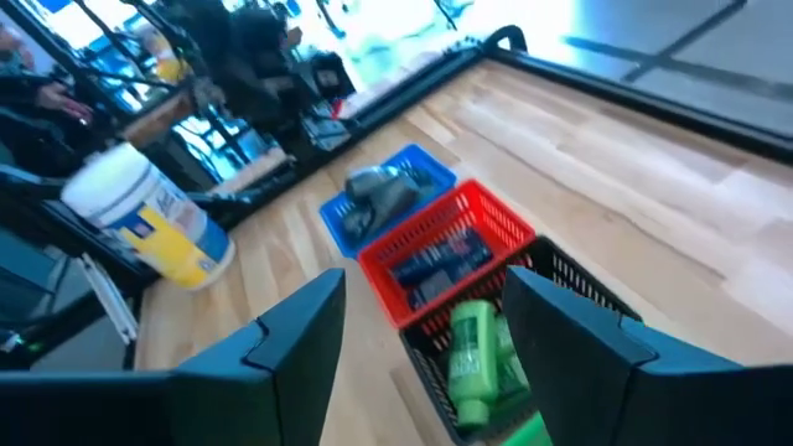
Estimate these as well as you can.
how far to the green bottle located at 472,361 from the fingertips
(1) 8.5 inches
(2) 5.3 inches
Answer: 1
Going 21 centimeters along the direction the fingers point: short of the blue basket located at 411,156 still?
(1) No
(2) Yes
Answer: 2
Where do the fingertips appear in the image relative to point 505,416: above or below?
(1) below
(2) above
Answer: 2
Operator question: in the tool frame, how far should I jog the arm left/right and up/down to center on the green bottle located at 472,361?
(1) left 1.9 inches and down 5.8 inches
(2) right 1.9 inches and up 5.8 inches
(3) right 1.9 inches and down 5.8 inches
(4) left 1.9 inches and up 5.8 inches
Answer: 3
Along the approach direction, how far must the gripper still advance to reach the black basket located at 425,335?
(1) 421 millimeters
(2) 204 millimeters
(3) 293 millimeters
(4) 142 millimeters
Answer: 2
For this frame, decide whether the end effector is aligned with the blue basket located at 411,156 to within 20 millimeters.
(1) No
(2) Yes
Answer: 1
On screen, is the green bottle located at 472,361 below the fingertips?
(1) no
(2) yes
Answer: 2
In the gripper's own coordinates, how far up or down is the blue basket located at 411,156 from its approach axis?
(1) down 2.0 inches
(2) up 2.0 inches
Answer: 1
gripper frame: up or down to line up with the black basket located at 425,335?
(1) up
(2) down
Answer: 2
